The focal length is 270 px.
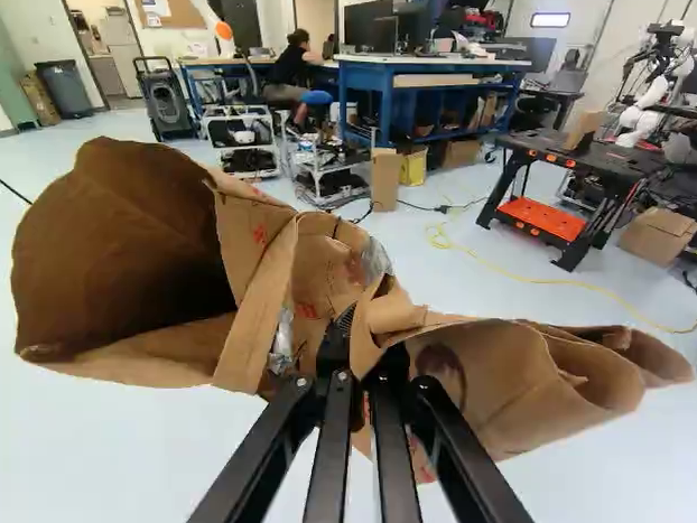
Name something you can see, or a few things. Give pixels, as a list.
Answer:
- brown paper bag [486, 375]

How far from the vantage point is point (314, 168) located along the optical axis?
201.1cm

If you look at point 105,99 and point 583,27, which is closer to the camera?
point 583,27

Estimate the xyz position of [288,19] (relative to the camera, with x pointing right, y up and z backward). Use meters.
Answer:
(-1.040, 4.239, -4.798)

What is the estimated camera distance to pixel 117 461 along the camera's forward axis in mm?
851

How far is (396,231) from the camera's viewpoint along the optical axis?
6.265ft

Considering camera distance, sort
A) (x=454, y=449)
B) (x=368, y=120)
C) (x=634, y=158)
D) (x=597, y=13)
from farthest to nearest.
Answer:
(x=597, y=13), (x=368, y=120), (x=634, y=158), (x=454, y=449)

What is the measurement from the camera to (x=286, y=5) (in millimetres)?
4672

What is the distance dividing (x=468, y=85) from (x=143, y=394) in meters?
2.990

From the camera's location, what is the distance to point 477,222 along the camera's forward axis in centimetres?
197.5

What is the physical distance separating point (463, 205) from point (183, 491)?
7.748 ft

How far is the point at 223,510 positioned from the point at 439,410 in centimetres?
8.2

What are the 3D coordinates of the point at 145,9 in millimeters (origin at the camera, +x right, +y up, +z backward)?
(-3459, 4299, -4654)

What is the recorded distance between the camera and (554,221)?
1.718 metres

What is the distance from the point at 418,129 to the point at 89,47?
6.702 metres

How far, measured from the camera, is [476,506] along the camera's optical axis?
78 millimetres

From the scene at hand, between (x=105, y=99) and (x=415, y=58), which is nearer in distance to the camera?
(x=415, y=58)

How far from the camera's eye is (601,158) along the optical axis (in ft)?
4.394
